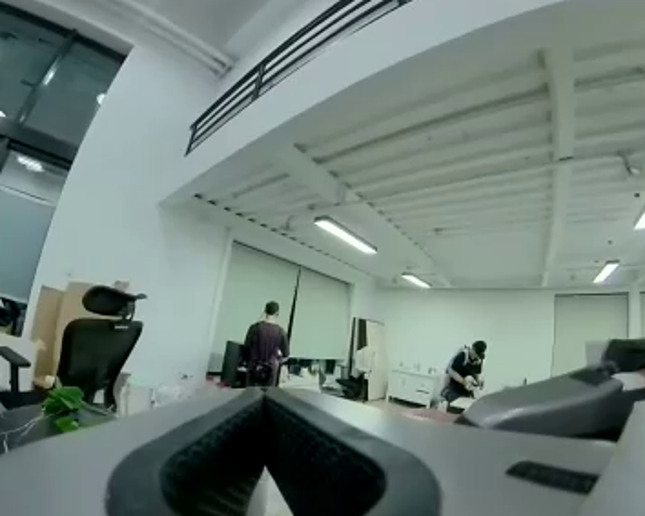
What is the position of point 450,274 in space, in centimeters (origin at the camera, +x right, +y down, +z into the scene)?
(255.8, 31.9, 546.4)

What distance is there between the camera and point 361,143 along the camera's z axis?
2.192m

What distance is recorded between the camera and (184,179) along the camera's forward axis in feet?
8.496

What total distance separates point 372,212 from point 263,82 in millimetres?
1821

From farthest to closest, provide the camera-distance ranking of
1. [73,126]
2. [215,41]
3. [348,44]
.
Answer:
[215,41] → [73,126] → [348,44]

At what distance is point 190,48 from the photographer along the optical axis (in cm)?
321.2

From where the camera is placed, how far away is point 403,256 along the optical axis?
15.059ft

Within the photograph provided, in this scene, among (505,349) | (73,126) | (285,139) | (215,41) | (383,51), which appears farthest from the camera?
(505,349)

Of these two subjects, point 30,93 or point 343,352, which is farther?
point 343,352

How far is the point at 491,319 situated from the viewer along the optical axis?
17.821 feet

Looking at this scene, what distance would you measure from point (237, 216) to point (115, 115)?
224.2 cm

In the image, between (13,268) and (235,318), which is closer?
(13,268)

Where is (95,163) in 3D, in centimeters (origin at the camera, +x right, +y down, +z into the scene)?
(-261.4, -115.8, 245.9)

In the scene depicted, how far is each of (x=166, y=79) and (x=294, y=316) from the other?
14.816ft

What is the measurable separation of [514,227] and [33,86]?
6.307 meters

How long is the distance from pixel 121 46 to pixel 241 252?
3.734m

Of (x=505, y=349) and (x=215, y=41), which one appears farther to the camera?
(x=505, y=349)

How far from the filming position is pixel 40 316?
1.908 m

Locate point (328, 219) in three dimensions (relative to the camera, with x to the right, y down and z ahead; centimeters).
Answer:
(7.3, -40.7, 295.2)

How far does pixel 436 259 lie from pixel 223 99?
4.115 meters

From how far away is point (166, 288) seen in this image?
3.103m

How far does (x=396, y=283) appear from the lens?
6.583 meters

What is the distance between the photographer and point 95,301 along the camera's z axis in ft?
3.144
